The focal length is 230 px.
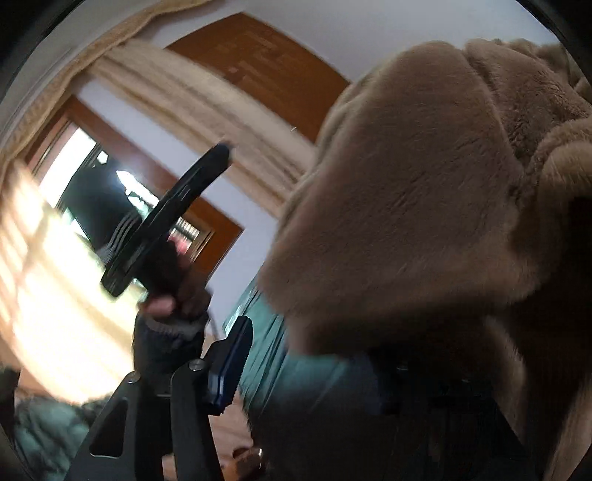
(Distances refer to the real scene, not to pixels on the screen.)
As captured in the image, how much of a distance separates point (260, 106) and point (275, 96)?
20.7 centimetres

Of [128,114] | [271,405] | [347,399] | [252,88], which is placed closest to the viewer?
[347,399]

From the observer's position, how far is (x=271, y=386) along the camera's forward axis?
22.1cm

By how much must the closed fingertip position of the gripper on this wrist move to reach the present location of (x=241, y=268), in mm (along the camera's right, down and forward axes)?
(-336, 20, 1129)

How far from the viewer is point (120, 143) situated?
0.913 m

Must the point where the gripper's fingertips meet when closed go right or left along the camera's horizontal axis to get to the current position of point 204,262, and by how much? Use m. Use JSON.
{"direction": "left", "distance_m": 0.536}

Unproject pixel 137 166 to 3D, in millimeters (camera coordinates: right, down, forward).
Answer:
(-937, -526, 988)

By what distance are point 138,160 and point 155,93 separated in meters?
0.418

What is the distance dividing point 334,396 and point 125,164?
57.96 inches

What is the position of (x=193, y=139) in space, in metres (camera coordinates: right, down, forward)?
(-0.582, -0.644, 1.023)

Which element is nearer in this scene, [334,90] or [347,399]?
[347,399]

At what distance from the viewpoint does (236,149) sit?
1.067 m

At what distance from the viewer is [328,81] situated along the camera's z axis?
55.00 inches

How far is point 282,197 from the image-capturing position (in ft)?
3.946

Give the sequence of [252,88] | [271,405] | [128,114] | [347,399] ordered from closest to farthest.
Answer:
[347,399]
[271,405]
[128,114]
[252,88]

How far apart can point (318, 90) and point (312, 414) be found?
1836 millimetres

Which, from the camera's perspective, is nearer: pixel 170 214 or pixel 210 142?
pixel 170 214

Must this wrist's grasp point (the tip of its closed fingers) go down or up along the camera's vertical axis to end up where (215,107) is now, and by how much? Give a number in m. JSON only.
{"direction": "up", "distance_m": 0.844}

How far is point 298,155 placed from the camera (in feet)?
3.733

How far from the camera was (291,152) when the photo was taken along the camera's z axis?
112.6 cm

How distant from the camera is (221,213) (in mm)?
1198

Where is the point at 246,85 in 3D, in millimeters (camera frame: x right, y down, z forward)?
(-356, -1137, 1162)

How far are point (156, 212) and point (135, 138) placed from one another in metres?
1.343

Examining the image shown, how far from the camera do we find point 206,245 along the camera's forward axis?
119.1 cm

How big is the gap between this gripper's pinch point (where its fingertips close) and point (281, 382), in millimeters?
126

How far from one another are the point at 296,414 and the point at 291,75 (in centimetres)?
184.6

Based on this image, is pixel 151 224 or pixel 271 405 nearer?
pixel 151 224
